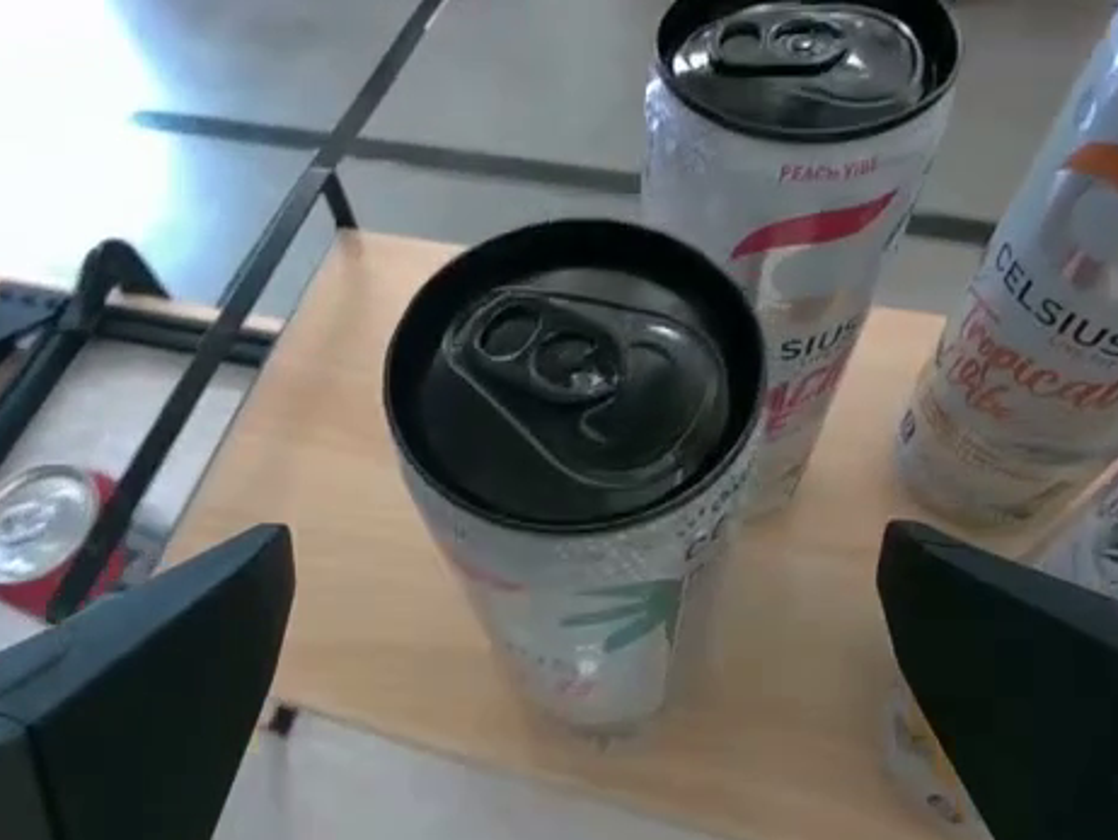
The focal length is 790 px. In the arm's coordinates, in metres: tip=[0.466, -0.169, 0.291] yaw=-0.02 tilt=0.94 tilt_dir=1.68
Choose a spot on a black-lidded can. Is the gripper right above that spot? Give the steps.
Black-lidded can: at (574, 473)
Where the gripper would land: (602, 569)
Offset right in the image ≈ -0.002 m
Offset up in the image ≈ 0.009 m
Image right, in the arm's axes = (cos(yaw), sin(yaw)) = (cos(-0.02), sin(-0.02)) = (1.000, -0.020)
Image up, in the arm's axes = (-sin(yaw), cos(yaw)) = (0.020, 1.000)
Move = offset right · image right + offset up · image up = -0.002 · (1.000, -0.020) + 0.009 · (0.020, 1.000) = (-0.002, 0.009) m
Goal = tip + move = (0.466, -0.169) + (-0.002, 0.009) = (0.464, -0.160) m
Length of the move = √((-0.002)² + 0.009²) = 0.009 m
Lined up (within 0.02 m)? 0.009 < 0.02, so yes
